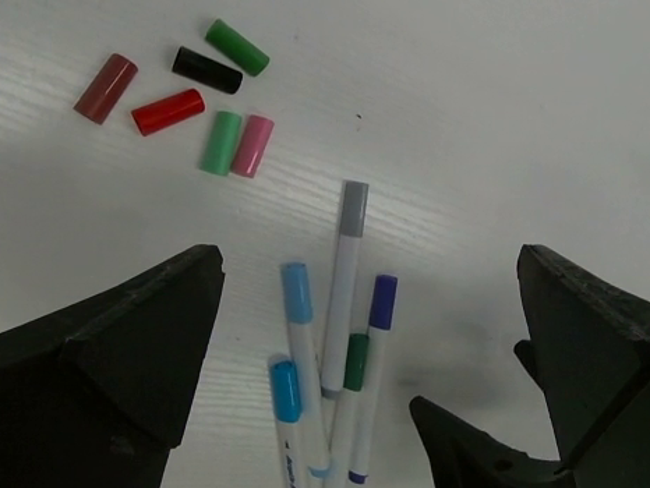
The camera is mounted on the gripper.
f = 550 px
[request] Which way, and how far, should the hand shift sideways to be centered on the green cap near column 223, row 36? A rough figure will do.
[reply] 72mm to the left.
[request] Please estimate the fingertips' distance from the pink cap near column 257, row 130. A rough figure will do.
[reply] 142mm.
